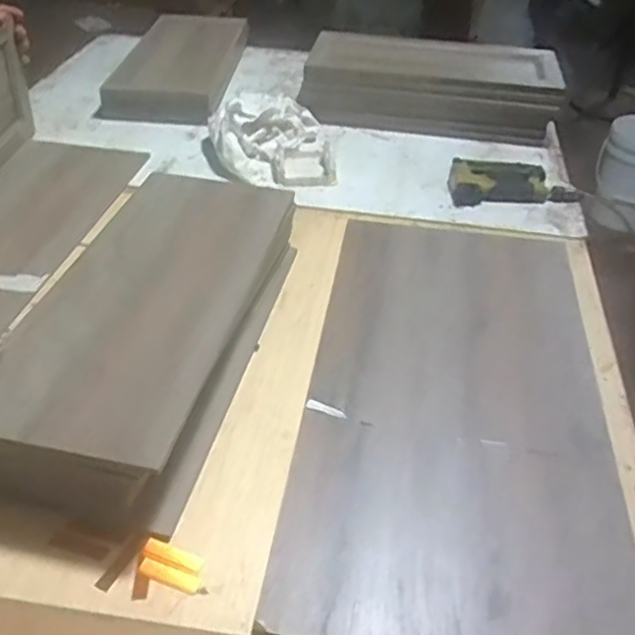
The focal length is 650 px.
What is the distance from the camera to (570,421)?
81.8cm

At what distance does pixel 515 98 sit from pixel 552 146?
15.8 centimetres

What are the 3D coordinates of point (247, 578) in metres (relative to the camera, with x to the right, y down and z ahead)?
(-0.069, 0.255, 0.637)

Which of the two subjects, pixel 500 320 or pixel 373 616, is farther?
pixel 500 320

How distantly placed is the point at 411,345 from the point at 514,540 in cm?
30.9

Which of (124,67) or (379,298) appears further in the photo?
(124,67)

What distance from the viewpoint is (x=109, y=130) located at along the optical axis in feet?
4.729

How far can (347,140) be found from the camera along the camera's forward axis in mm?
1477

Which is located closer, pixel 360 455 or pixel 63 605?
pixel 63 605

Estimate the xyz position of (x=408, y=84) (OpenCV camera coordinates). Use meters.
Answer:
(0.196, -0.504, 1.406)

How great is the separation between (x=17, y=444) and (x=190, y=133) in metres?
0.998

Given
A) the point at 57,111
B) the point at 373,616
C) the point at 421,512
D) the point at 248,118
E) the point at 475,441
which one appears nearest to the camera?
the point at 373,616

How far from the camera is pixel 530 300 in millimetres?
979

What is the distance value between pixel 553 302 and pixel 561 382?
0.156 m

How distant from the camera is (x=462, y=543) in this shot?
67.5 cm

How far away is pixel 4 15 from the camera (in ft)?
4.019

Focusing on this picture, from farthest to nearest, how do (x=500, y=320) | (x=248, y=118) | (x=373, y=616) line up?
(x=248, y=118) > (x=500, y=320) > (x=373, y=616)

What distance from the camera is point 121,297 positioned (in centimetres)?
84.1

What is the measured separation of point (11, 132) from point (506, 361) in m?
1.075

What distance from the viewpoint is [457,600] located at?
2.045 ft

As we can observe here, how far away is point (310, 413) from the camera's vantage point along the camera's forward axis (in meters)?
0.802

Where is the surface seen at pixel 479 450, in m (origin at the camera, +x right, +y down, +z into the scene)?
(0.192, 0.158, 0.773)

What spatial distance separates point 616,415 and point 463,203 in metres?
0.564
